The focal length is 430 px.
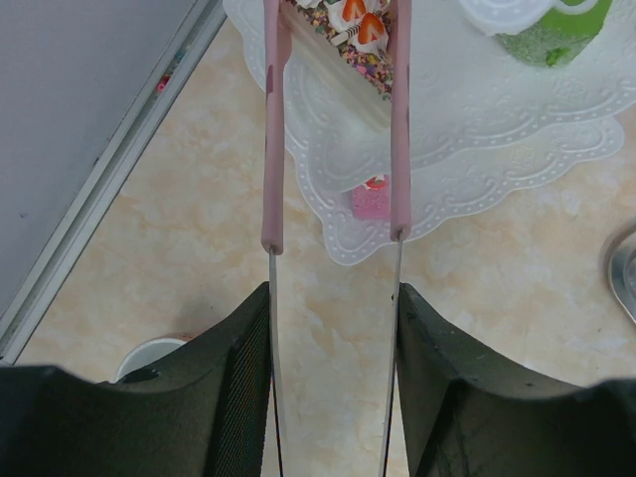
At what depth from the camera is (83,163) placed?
38.2 centimetres

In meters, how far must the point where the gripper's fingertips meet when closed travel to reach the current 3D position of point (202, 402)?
0.088

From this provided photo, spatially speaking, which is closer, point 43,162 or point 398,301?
point 398,301

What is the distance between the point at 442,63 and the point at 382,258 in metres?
0.171

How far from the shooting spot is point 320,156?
0.214 meters

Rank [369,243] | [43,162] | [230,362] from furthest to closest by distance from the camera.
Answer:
1. [43,162]
2. [369,243]
3. [230,362]

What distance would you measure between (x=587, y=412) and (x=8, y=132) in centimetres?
37.7

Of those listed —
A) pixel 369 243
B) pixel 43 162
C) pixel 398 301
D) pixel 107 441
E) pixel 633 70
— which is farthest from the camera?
pixel 43 162

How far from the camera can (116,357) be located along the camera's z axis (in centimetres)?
35.8

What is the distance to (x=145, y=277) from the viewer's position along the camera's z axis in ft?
1.185

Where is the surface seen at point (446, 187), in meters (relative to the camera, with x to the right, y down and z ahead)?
(0.102, -0.041, 0.337)

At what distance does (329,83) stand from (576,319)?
0.908 ft

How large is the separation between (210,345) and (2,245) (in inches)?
14.15

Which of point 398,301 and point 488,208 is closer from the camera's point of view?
point 398,301

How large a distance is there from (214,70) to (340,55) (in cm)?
22.0

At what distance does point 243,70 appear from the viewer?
36.7 cm

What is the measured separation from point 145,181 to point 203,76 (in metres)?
0.102

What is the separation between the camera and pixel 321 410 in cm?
34.3

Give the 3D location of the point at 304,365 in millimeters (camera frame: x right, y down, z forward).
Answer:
(-10, 102, 347)

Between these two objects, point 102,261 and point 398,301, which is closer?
point 398,301

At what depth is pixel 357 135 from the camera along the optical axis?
21.3cm

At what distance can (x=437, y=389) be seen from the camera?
0.282 ft

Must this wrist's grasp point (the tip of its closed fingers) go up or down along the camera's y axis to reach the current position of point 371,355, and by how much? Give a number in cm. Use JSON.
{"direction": "down", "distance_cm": 7.4}

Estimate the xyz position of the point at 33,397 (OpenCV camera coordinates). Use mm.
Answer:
(-22, 12, 34)

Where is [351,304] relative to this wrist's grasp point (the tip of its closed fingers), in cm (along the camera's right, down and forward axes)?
(2.1, 3.4, 19.8)

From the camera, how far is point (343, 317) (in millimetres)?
347

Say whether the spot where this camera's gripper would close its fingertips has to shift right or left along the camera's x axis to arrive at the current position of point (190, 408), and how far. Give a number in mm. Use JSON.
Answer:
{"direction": "left", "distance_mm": 24}
